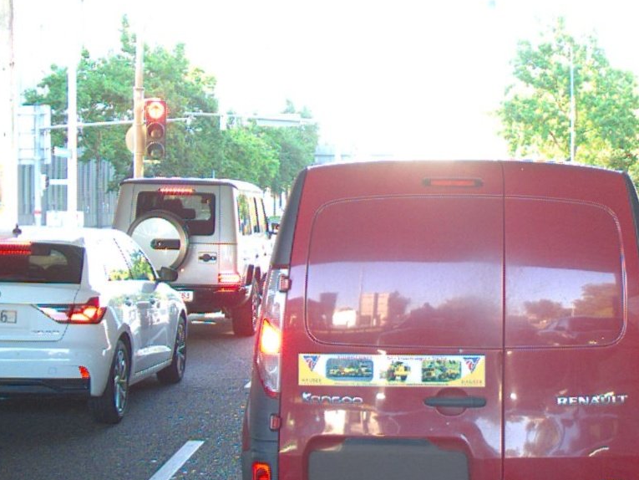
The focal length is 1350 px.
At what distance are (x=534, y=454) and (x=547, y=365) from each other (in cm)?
32

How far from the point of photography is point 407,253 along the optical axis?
200 inches

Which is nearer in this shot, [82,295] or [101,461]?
[101,461]

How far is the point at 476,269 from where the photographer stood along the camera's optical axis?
198 inches

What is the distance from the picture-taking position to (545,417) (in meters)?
5.03

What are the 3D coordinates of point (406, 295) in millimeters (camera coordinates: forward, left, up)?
(5066, -327, -198)

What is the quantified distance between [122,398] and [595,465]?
19.3ft

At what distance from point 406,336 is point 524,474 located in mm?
661

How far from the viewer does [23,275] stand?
32.9 feet

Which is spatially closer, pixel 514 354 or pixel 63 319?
pixel 514 354

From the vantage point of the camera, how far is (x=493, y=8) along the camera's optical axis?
25986mm

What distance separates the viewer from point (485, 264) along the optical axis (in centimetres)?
505

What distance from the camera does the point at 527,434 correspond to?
16.4 feet

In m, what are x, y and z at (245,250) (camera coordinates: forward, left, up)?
(17.39, 0.93, -0.13)

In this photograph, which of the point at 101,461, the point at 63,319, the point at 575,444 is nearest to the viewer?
the point at 575,444

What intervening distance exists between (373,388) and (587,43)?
6941 centimetres

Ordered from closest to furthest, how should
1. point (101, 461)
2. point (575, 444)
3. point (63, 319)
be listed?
point (575, 444) → point (101, 461) → point (63, 319)

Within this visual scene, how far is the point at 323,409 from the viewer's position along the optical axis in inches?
201

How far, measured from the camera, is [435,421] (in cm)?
503

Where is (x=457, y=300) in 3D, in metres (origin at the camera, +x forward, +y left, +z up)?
(5.03, -0.52, -0.22)

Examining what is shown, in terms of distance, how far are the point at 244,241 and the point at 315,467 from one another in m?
12.5

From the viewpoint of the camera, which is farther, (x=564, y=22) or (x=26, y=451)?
(x=564, y=22)

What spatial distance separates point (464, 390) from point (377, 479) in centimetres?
46
